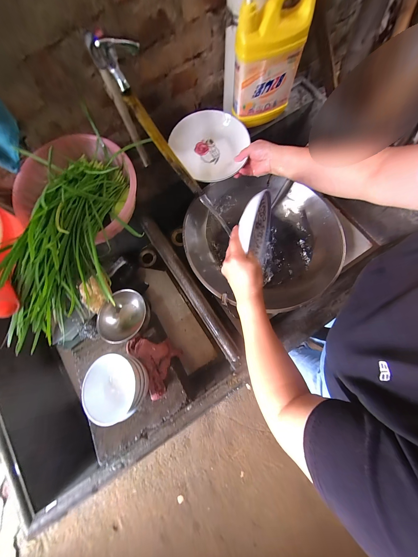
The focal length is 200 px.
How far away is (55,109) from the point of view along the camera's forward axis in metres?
0.429

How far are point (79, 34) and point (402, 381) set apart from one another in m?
0.697

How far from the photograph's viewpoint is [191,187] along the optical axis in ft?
1.533

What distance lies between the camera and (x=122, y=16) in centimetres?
39.8

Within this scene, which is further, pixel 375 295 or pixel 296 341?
pixel 296 341

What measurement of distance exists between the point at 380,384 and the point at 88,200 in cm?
54.2

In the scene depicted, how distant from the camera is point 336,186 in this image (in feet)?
1.259

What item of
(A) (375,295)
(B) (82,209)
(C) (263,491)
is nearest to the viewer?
(A) (375,295)

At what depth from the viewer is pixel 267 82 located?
452 mm

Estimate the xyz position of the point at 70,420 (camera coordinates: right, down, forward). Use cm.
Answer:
(-35.3, 36.4, 51.5)

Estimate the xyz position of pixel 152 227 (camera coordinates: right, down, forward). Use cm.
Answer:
(-14.2, -12.7, 50.4)

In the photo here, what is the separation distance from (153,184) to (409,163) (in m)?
0.494

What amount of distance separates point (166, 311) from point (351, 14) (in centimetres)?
122.3

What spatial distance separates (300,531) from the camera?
2.890 ft

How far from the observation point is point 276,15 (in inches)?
14.66

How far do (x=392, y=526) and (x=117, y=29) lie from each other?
78.7 cm

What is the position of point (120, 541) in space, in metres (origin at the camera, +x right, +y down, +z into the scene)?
(-0.424, 1.257, 0.960)

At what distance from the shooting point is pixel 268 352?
0.299 metres

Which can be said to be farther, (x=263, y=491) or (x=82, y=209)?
(x=263, y=491)

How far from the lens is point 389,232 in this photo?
59.2 cm

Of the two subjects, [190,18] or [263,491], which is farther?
[263,491]

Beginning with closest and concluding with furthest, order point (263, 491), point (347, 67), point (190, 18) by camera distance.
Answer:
point (190, 18)
point (347, 67)
point (263, 491)

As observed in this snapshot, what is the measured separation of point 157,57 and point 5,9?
0.875 ft
